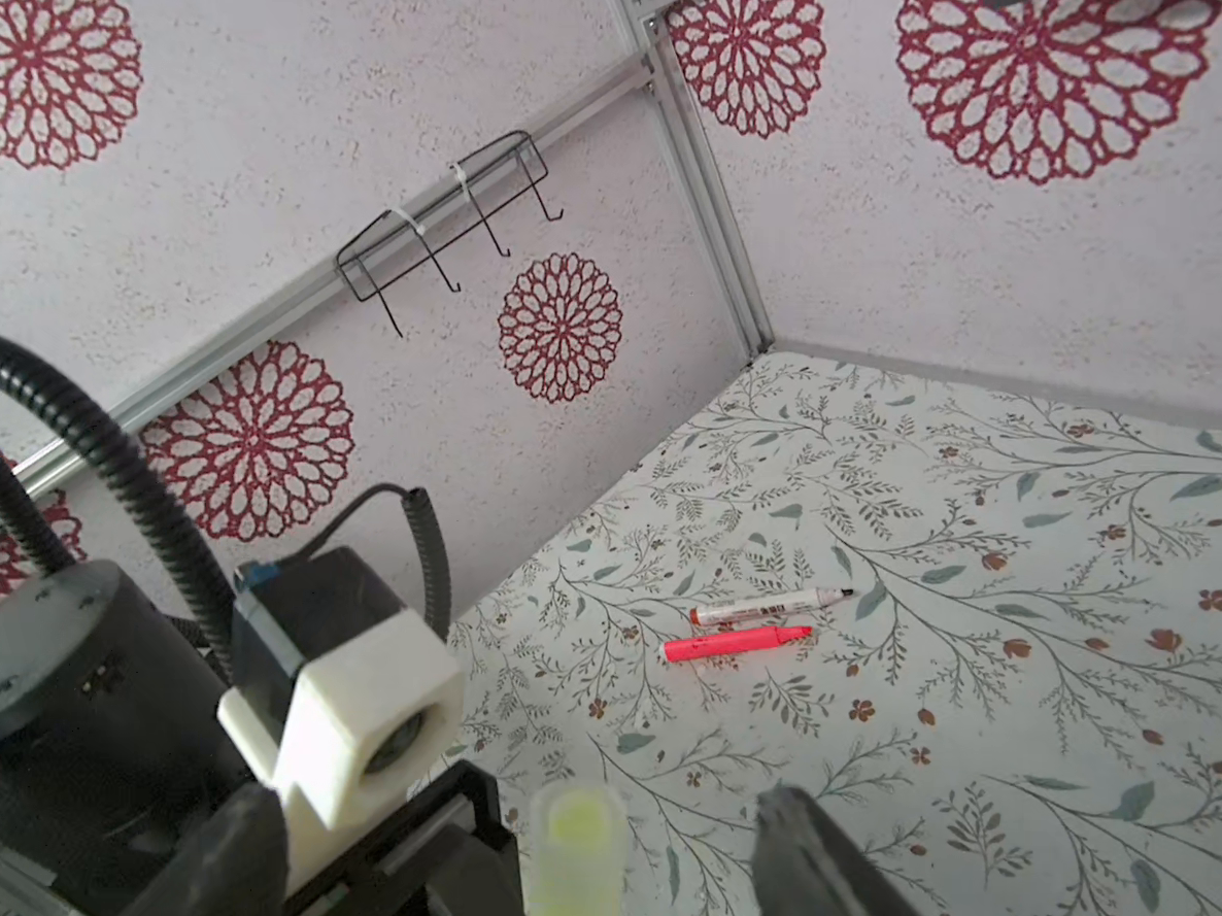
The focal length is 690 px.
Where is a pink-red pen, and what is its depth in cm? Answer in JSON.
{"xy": [746, 640], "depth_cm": 55.2}
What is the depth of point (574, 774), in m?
0.550
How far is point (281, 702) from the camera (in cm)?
14.4
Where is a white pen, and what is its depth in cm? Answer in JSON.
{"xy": [821, 597], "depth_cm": 55.0}
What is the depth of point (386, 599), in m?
0.155
